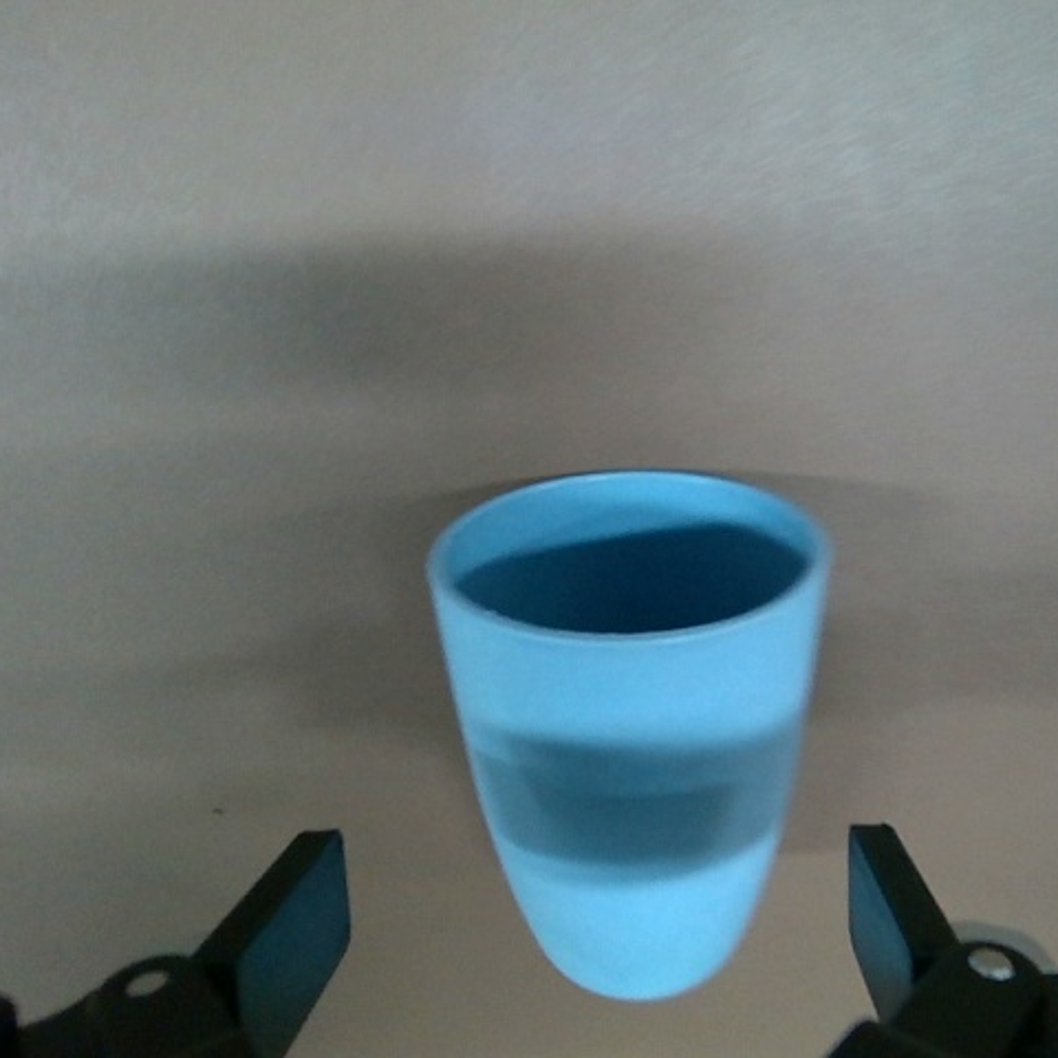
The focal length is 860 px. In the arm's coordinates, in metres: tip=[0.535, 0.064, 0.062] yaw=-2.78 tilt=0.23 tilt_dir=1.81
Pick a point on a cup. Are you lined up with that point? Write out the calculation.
Cup: pixel (629, 728)
Going straight down, the gripper lands at: (601, 821)
Error right in the picture ≈ 0.007 m
Error up in the picture ≈ 0.023 m
Picture right, in the arm's axes = (cos(yaw), sin(yaw)) = (cos(-2.78), sin(-2.78)) = (-0.935, -0.354)
Picture up, in the arm's axes = (-sin(yaw), cos(yaw)) = (0.354, -0.935)
Move = error right · picture right + error up · picture up = 0.007 · (-0.935, -0.354) + 0.023 · (0.354, -0.935) = (0.002, -0.024) m
Goal = tip + move = (0.535, 0.064) + (0.002, -0.024) = (0.537, 0.040) m
Length of the move = √(0.002² + (-0.024)²) = 0.024 m
Lined up (within 0.02 m)? 0.024 ≥ 0.02, so no
